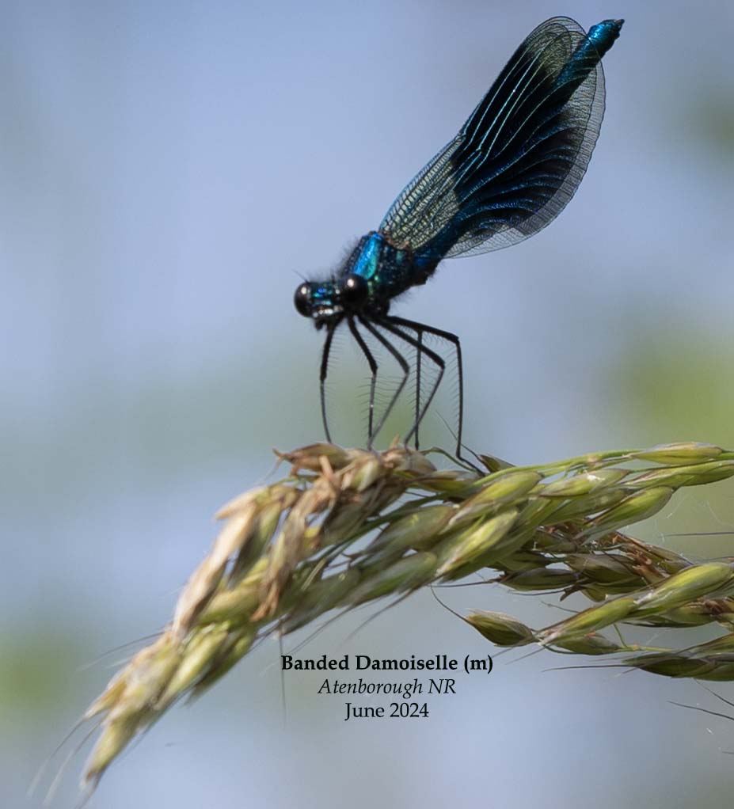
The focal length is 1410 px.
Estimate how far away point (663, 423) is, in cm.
11.2
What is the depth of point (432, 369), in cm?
10.4
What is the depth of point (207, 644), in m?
0.069
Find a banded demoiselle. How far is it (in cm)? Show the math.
Pixel: (469, 205)
Endpoints: (324, 428), (609, 20)
Size in pixels = √((609 − 324)² + (428 − 20)²) = 498 px
Actual size ≈ 3.9 cm
Distance from the camera = focal length × actual size ÷ size in pixels = 1410 × 3.9 ÷ 498 = 11.0 cm
